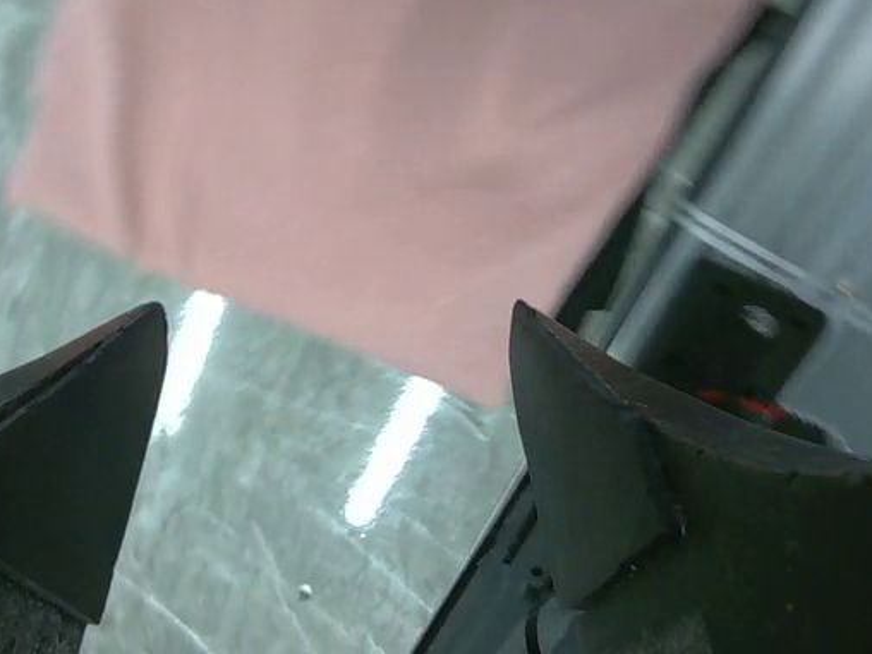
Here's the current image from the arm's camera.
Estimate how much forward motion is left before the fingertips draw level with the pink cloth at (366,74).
12.9 centimetres
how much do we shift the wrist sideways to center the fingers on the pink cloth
right by 0.7 centimetres
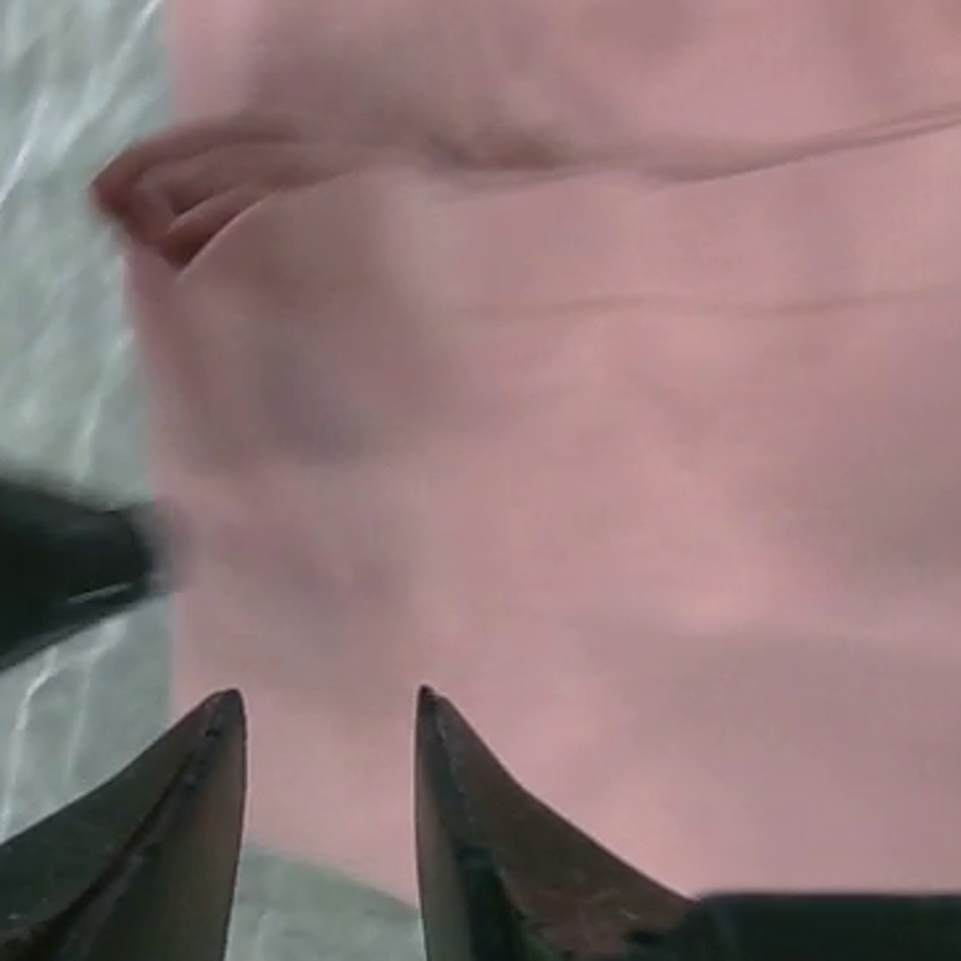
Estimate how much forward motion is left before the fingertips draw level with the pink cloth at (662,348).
8.5 centimetres
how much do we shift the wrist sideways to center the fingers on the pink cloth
right by 6.3 centimetres
